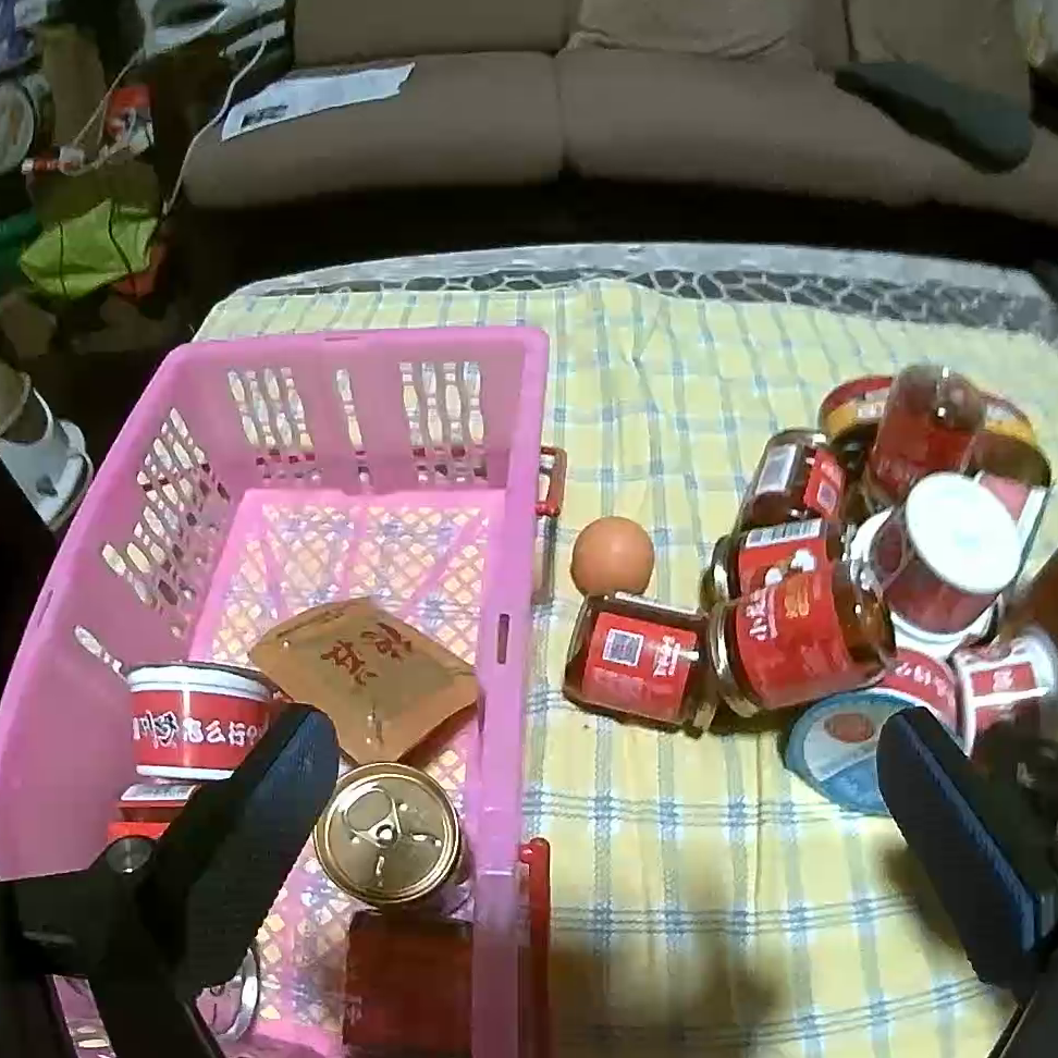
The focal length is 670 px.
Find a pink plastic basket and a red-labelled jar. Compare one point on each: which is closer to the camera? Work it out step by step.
Pink plastic basket: pixel (274, 479), depth ≈ 34.7 cm
Red-labelled jar: pixel (807, 637), depth ≈ 22.5 cm
Compare the depths: 22.5 < 34.7
Answer: red-labelled jar
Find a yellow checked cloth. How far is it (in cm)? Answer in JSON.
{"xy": [764, 985], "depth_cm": 20.9}
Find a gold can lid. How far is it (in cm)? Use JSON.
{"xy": [390, 828], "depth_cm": 19.3}
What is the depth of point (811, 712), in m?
0.243
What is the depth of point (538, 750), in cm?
26.9
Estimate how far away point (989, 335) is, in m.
0.498
